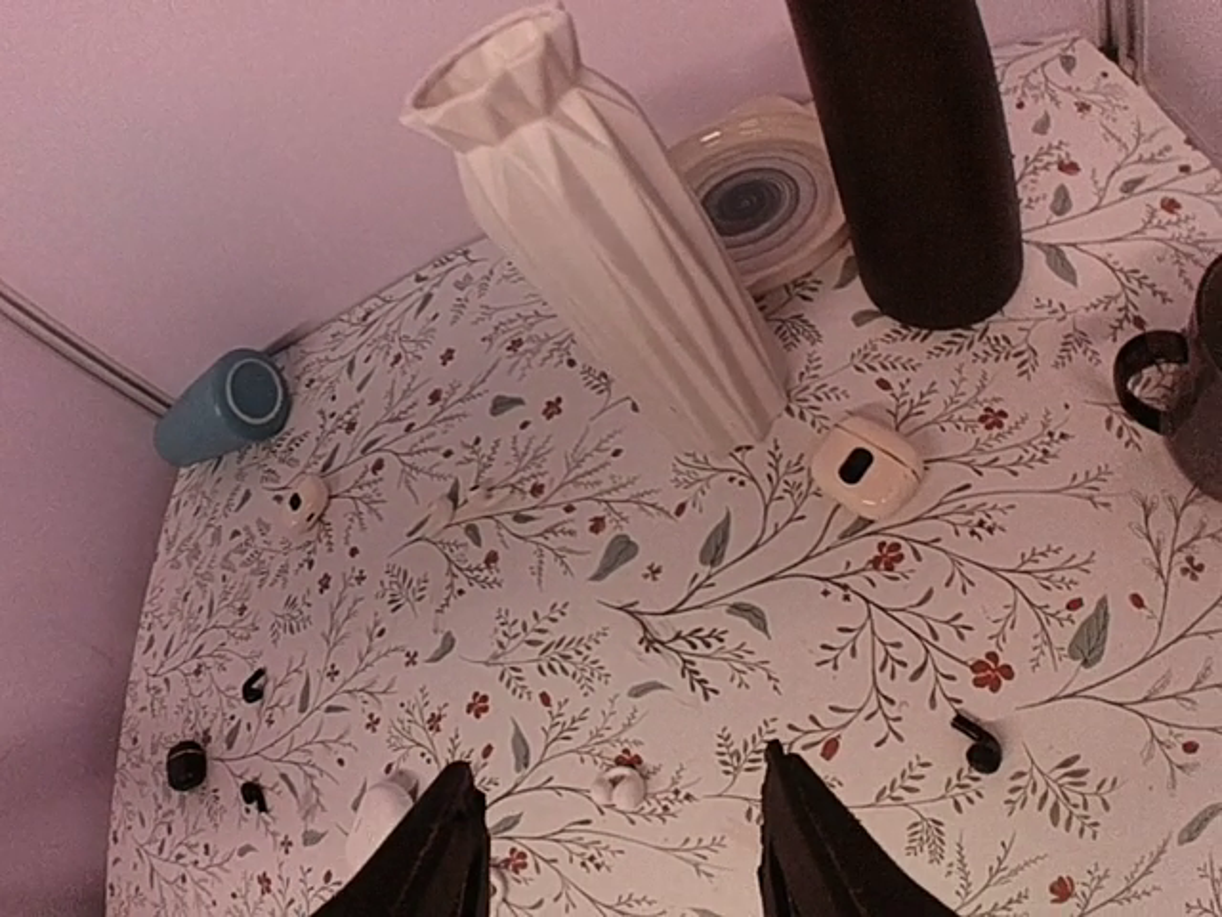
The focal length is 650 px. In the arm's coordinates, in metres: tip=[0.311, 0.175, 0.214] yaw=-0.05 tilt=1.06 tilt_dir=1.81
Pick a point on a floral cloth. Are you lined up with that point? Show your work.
Floral cloth: at (659, 610)
Spot straight below the gripper: (844, 786)
Error right in the image ≈ -0.085 m
Error up in the image ≈ 0.102 m
Image right, in the arm's axes = (cos(yaw), sin(yaw)) = (cos(-0.05), sin(-0.05)) = (0.999, -0.050)
Image up, in the arm's axes = (-sin(yaw), cos(yaw)) = (0.050, 0.999)
Move = error right · image right + error up · image up = -0.085 · (0.999, -0.050) + 0.102 · (0.050, 0.999) = (-0.080, 0.106) m
New position = tip + move = (0.311, 0.175) + (-0.080, 0.106) = (0.231, 0.281) m
Distance to move = √((-0.080)² + 0.106²) = 0.133 m
Lined up (within 0.02 m)? 0.133 ≥ 0.02, so no
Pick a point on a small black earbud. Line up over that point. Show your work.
Small black earbud: at (986, 749)
Spot straight below the gripper: (844, 786)
Error right in the image ≈ 0.064 m
Error up in the image ≈ 0.004 m
Image right, in the arm's axes = (cos(yaw), sin(yaw)) = (cos(-0.05), sin(-0.05)) = (0.999, -0.050)
Image up, in the arm's axes = (-sin(yaw), cos(yaw)) = (0.050, 0.999)
Move = error right · image right + error up · image up = 0.064 · (0.999, -0.050) + 0.004 · (0.050, 0.999) = (0.064, 0.001) m
New position = tip + move = (0.311, 0.175) + (0.064, 0.001) = (0.375, 0.176) m
Distance to move = √(0.064² + 0.001²) = 0.064 m
Lined up already (within 0.02 m)? 0.064 ≥ 0.02, so no
